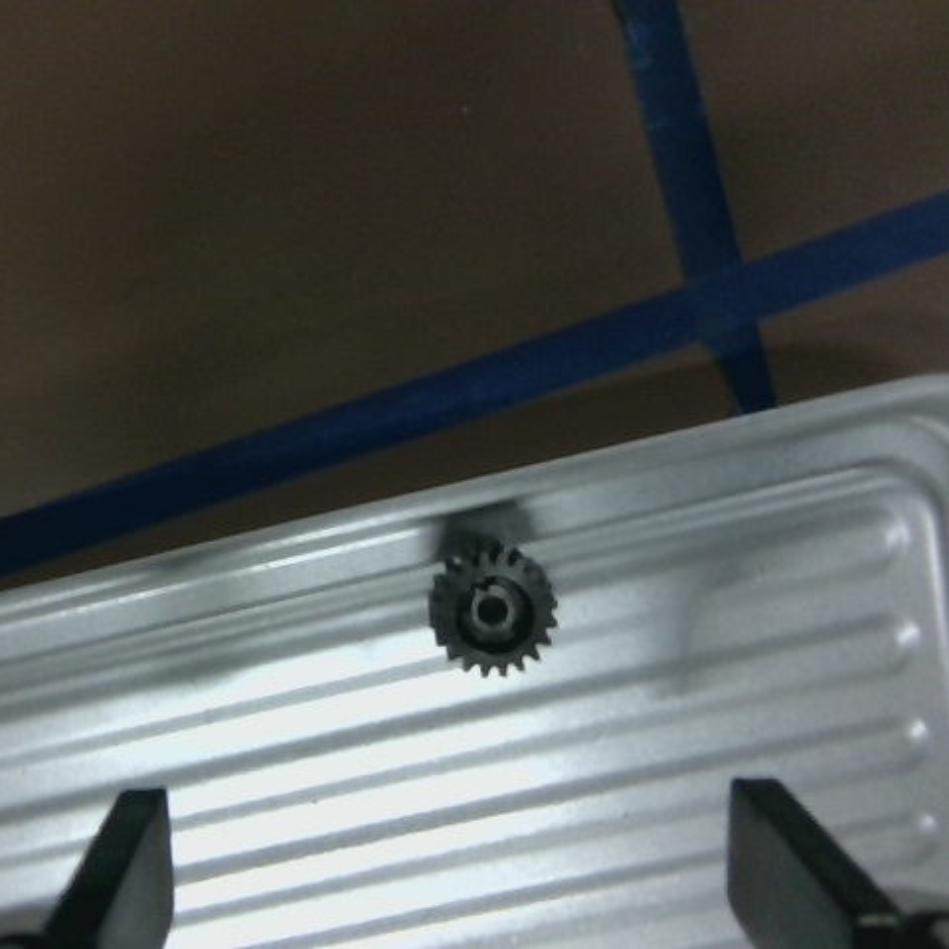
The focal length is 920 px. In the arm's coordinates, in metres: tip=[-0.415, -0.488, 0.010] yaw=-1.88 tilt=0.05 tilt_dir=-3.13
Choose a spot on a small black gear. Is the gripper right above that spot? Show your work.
Small black gear: at (493, 602)
Where the gripper would land: (437, 770)
Gap right in the image ≈ 0.010 m
Gap up in the image ≈ 0.036 m
Image right, in the arm's axes = (cos(yaw), sin(yaw)) = (cos(-1.88), sin(-1.88)) = (-0.304, -0.953)
Image up, in the arm's axes = (-sin(yaw), cos(yaw)) = (0.953, -0.304)
Move = gap right × image right + gap up × image up = 0.010 × (-0.304, -0.953) + 0.036 × (0.953, -0.304) = (0.031, -0.020) m
Target = tip + move = (-0.415, -0.488) + (0.031, -0.020) = (-0.384, -0.508) m
Distance to move = √(0.031² + (-0.020)²) = 0.037 m
Lined up (within 0.02 m)? 0.037 ≥ 0.02, so no
